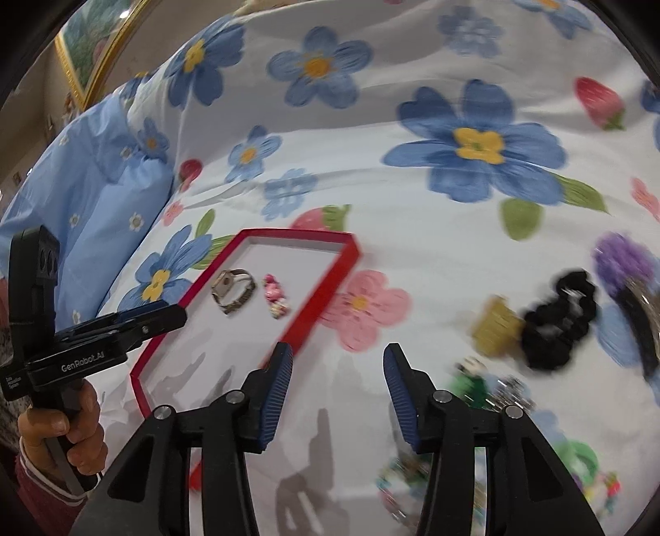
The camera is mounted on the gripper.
Of pixel 224,97 and pixel 450,284, which sits deeper in the scene?
1. pixel 450,284
2. pixel 224,97
Answer: 2.
How far is pixel 224,97 away from pixel 475,372?
1. 37.2 cm
2. 59.7 cm
Answer: 2.
For this image, is the camera closer to pixel 391,353 or not, when compared with pixel 475,372?
1. No
2. Yes
Answer: 2.
Quick check: how far is pixel 322,254 from pixel 391,353?
1. 36.5 cm
2. 19.3 cm
3. 10.2 cm
4. 69.0 cm
Answer: 2.
